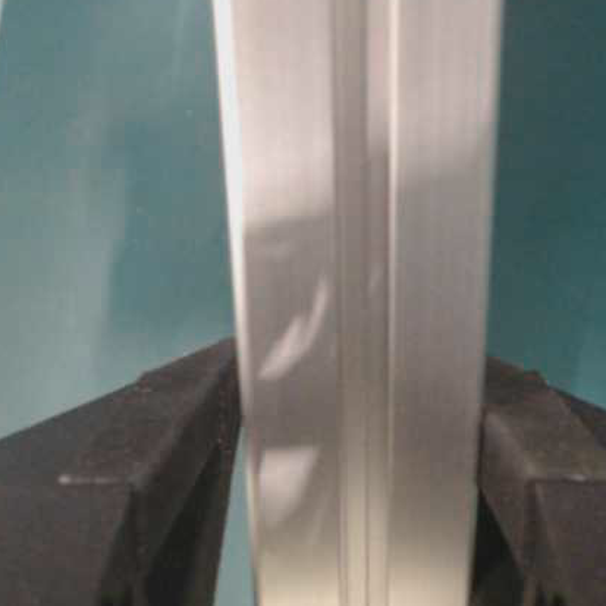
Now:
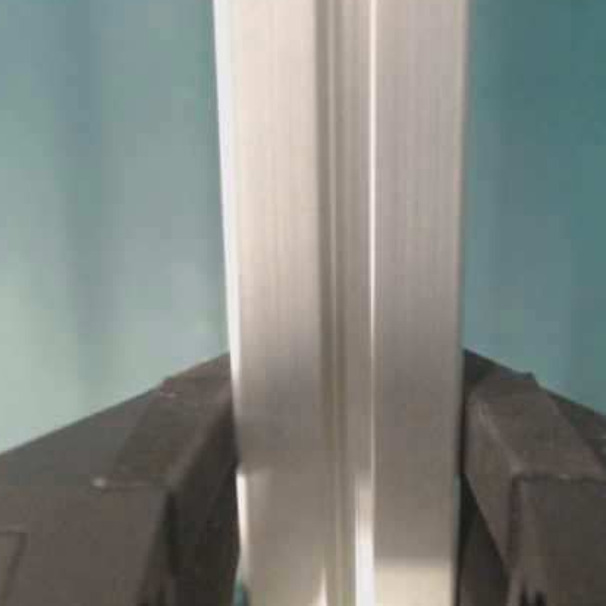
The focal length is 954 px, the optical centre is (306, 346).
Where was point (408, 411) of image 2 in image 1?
moved
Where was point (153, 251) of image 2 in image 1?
out of view
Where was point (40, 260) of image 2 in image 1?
out of view
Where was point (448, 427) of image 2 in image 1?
moved
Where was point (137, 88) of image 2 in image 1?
out of view
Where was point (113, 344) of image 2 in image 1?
out of view
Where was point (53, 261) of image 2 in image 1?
out of view
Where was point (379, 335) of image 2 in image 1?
moved
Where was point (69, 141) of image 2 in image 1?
out of view
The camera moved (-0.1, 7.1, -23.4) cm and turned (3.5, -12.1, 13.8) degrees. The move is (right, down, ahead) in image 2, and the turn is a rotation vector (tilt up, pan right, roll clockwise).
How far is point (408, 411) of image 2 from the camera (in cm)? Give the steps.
Same point in image 1: it moved, so can't triangulate
Depth by eye ≈ 11.9 cm
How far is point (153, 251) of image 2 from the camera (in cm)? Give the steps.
Same point in image 1: out of view, so can't triangulate
Depth by eye ≈ 39.3 cm
